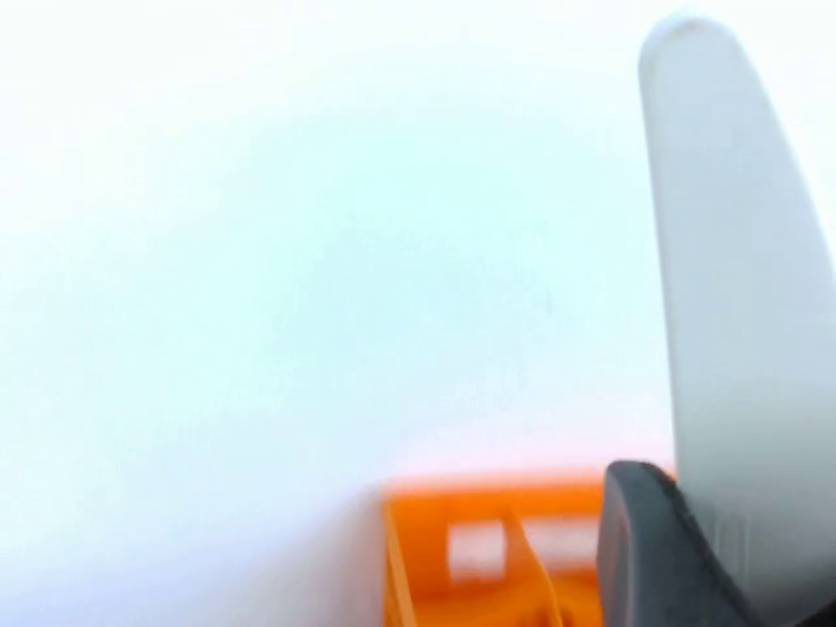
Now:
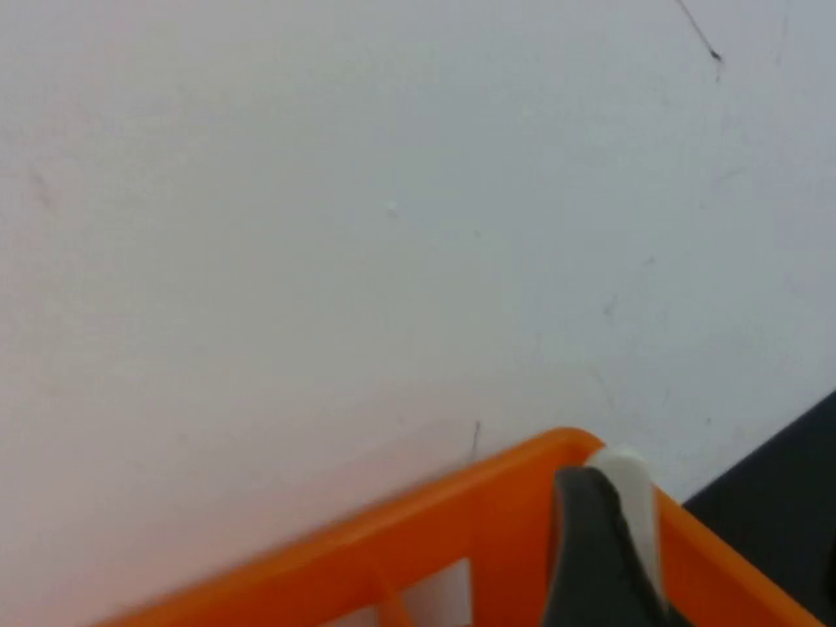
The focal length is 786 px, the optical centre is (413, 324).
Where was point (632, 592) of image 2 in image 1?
on the gripper
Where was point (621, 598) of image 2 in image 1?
on the gripper
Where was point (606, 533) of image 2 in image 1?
on the gripper
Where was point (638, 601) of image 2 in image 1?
on the gripper
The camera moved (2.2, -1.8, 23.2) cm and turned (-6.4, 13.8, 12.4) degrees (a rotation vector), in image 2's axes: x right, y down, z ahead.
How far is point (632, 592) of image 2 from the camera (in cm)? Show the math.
Match in image 1: it moves with the camera, so can't triangulate
Depth: about 7.7 cm
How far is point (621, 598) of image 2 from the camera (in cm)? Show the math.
Match in image 1: it moves with the camera, so can't triangulate
Depth: about 7.6 cm
